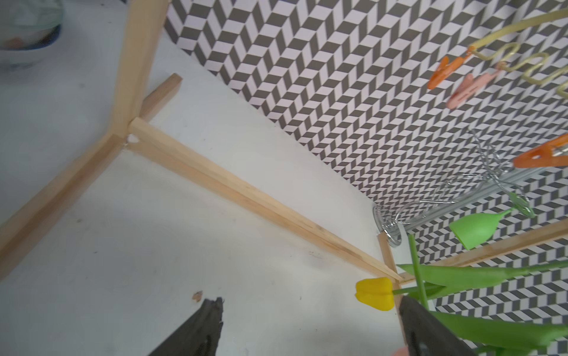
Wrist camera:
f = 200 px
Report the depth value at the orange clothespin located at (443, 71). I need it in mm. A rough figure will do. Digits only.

431

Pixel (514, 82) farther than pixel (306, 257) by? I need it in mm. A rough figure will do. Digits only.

103

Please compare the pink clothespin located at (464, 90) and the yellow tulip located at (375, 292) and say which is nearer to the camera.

yellow tulip

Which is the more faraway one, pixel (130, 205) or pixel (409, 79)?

pixel (409, 79)

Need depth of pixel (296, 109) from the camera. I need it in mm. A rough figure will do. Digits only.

475

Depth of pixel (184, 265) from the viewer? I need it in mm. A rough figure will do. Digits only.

211

